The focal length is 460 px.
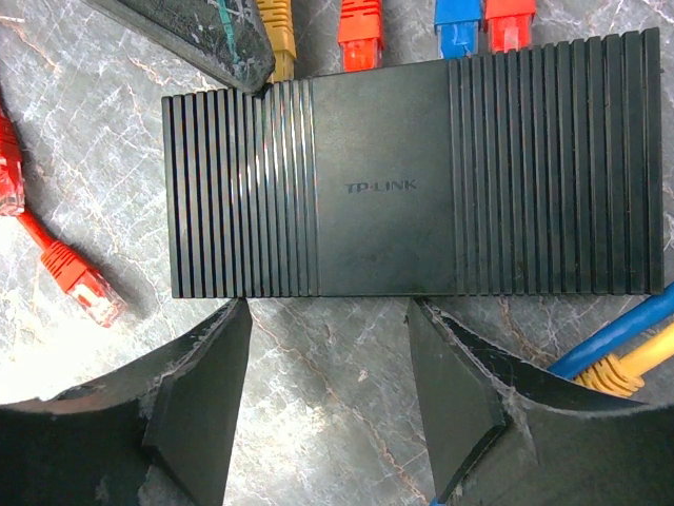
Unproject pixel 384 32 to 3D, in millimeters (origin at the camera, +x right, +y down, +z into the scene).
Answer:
(16, -75, 155)

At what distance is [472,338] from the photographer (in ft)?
0.35

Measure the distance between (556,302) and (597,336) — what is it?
0.052 feet

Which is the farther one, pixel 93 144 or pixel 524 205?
pixel 93 144

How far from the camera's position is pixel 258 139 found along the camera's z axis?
5.46 inches

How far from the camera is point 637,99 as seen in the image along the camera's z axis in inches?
4.46

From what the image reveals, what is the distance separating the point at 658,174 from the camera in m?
0.11

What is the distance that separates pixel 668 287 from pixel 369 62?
0.11m

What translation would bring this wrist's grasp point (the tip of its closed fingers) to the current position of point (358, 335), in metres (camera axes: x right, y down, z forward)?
(0.010, 0.012, 0.010)

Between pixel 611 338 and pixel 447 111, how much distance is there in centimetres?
7.9

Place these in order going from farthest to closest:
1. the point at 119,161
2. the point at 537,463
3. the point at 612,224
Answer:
1. the point at 119,161
2. the point at 612,224
3. the point at 537,463

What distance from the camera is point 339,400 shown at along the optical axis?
161 millimetres

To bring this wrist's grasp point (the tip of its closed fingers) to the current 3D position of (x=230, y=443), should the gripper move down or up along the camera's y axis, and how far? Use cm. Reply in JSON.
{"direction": "down", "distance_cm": 3.3}

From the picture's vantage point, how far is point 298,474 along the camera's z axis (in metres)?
0.17

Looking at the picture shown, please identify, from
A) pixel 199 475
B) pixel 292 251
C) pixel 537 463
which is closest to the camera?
pixel 537 463

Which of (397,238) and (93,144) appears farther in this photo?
(93,144)

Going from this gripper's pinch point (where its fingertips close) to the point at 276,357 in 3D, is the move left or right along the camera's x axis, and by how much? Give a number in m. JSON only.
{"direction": "left", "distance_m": 0.020}

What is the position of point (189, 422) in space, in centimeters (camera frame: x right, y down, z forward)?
(-2.7, 3.1, 8.4)

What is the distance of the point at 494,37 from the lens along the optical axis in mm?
128

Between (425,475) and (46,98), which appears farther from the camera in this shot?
(46,98)

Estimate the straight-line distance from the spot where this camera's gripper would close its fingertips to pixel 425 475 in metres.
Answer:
0.07

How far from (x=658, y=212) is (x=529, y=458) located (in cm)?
8.5

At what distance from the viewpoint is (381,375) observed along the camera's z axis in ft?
0.52

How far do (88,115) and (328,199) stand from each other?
12.1 centimetres

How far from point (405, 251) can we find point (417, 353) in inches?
1.23

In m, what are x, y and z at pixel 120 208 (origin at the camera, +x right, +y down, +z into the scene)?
(-0.088, -0.018, 0.184)

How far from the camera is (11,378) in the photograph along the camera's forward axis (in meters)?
0.20
